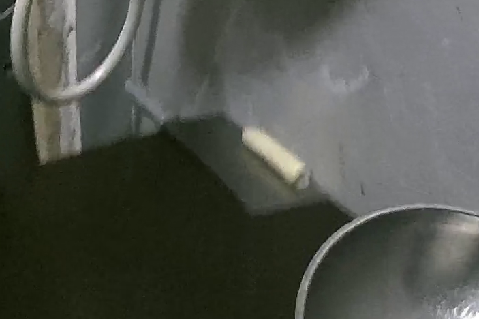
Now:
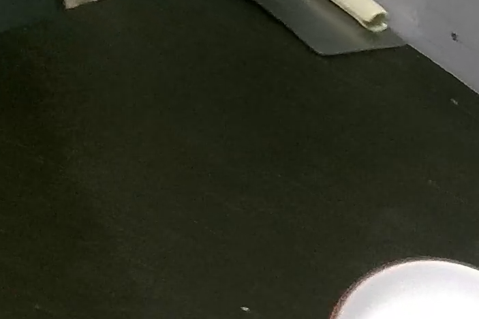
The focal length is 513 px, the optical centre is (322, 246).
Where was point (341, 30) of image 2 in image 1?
[270, 184]
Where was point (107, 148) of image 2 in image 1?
[86, 293]
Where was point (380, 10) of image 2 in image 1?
[303, 168]
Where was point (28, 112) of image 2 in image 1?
[20, 257]
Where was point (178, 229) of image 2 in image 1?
out of view
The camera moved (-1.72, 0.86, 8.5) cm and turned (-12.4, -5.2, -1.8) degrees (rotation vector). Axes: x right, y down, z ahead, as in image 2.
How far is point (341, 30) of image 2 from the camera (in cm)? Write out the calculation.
In image 1: (270, 184)
Lens distortion: too large to triangulate
Depth ≈ 36.5 cm
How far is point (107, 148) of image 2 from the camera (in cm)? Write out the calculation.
In image 1: (86, 293)
Lens distortion: too large to triangulate
Depth ≈ 25.8 cm
